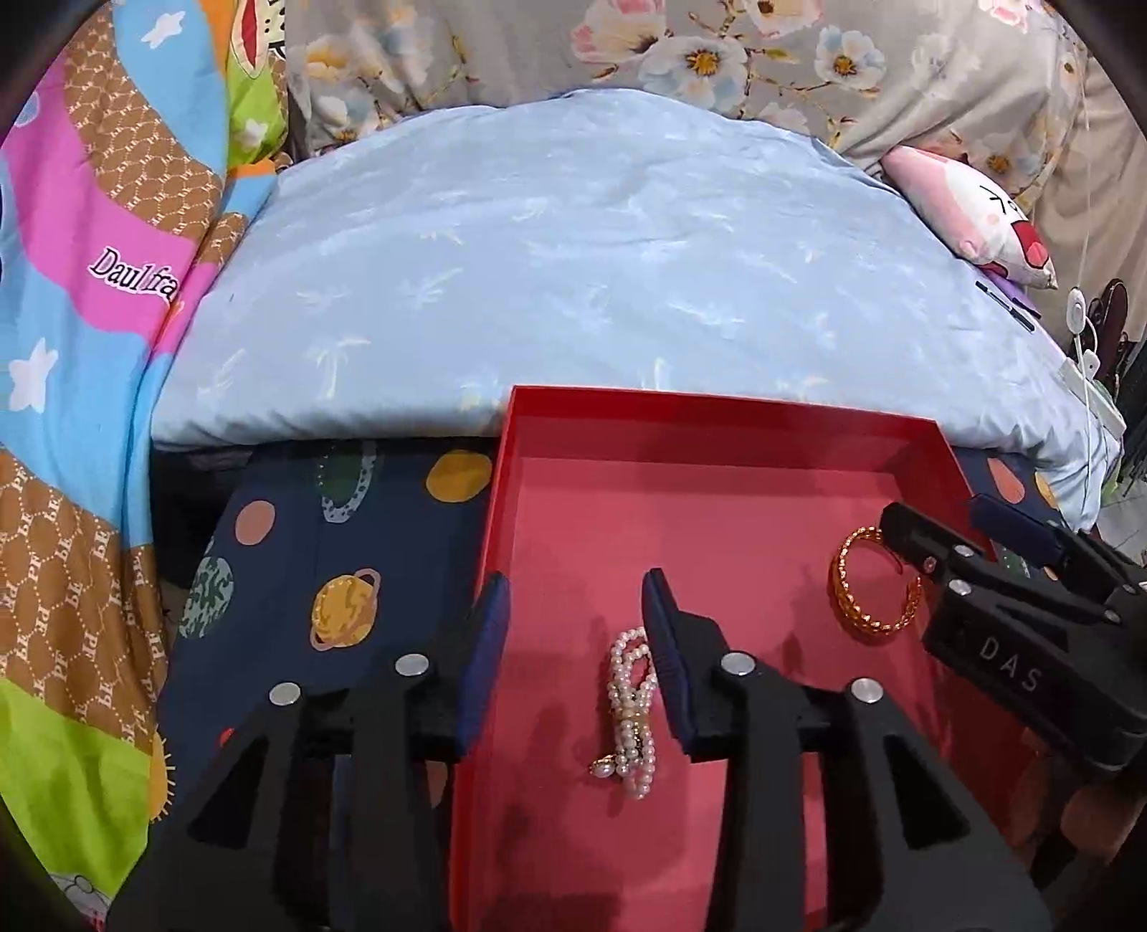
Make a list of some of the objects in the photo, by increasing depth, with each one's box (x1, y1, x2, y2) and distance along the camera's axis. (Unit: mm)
- pearl bracelet: [590, 627, 657, 799], 132 mm
- gold bangle: [829, 527, 923, 638], 166 mm
- red box: [451, 387, 1025, 932], 210 mm
- light blue blanket: [153, 90, 1118, 524], 264 mm

